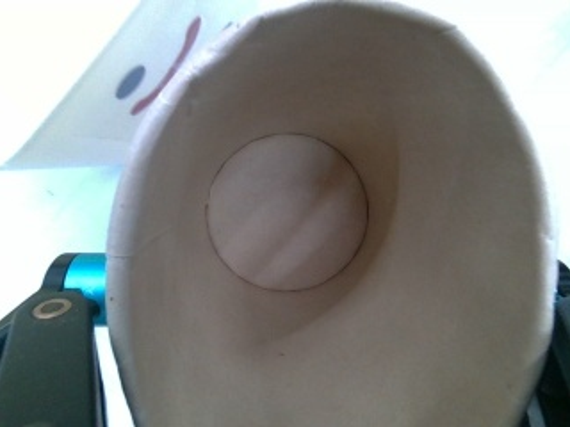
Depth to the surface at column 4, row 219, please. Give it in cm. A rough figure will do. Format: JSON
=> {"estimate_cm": 23}
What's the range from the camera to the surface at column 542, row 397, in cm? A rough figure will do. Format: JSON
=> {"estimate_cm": 6}
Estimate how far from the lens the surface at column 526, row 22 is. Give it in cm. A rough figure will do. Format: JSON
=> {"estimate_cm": 25}
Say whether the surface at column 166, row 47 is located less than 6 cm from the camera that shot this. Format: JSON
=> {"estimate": false}
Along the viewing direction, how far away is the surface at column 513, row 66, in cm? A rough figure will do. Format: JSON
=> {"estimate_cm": 25}
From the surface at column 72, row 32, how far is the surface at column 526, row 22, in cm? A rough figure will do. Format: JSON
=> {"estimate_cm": 28}
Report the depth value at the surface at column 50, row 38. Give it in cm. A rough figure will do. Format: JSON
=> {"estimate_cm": 23}
